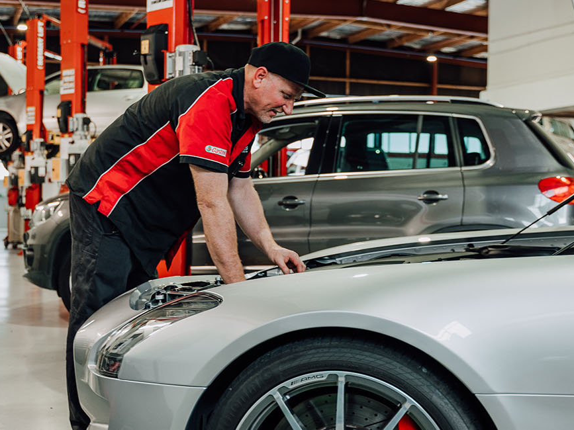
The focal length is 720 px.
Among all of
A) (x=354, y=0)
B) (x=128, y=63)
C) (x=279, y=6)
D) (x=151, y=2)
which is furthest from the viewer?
(x=128, y=63)

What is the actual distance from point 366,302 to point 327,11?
1296cm

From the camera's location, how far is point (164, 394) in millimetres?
1519

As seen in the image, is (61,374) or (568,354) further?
(61,374)

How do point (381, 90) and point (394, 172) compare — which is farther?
point (381, 90)

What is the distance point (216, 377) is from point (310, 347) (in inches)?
8.4

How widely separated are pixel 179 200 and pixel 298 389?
0.99 metres

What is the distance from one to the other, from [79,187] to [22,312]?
334 cm

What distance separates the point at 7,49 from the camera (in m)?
18.3

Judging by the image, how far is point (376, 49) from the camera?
766 inches

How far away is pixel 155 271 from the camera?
250 centimetres

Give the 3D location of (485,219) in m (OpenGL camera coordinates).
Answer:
(1.07, -0.02, -3.89)

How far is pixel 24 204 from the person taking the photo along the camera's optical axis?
1172 centimetres

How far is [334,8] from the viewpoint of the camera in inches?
540

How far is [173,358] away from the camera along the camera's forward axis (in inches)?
59.8

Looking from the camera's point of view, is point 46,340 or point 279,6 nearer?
point 46,340

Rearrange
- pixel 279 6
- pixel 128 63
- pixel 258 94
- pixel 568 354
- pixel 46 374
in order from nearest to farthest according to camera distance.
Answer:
pixel 568 354 → pixel 258 94 → pixel 46 374 → pixel 279 6 → pixel 128 63

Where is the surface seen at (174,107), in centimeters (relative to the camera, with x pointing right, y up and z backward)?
(-33, 31, -207)

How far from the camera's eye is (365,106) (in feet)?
13.6

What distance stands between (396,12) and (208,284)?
13.0 m

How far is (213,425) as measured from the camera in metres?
1.51

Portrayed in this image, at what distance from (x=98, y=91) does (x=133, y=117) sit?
7.48 metres

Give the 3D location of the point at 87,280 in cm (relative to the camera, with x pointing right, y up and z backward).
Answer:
(-62, -20, -221)
